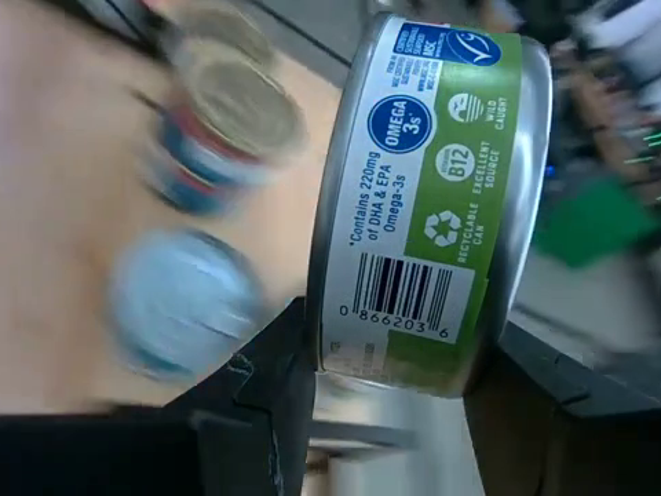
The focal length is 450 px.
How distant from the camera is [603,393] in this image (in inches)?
2.41

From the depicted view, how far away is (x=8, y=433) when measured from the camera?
0.035 metres

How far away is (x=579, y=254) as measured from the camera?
314.5 centimetres

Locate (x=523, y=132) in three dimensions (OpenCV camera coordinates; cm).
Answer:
(3.2, -1.9, 7.3)

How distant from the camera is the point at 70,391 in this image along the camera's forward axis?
35.4 cm

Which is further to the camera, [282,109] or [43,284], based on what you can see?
[43,284]

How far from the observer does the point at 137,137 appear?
19.83 inches

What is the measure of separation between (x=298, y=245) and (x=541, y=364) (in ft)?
1.015

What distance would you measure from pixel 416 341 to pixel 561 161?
10.610 ft

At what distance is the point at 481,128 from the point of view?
0.073 meters

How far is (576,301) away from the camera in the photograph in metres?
3.211

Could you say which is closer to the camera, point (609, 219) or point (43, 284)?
point (43, 284)

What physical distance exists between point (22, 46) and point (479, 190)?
55.5 centimetres

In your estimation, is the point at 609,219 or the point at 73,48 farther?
the point at 609,219

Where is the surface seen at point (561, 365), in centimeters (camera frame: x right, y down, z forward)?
(3.7, 1.9, 7.0)

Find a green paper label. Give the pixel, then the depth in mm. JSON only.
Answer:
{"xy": [427, 207], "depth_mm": 74}

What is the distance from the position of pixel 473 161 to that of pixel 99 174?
46.2 centimetres

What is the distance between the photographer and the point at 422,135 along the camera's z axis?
0.074m
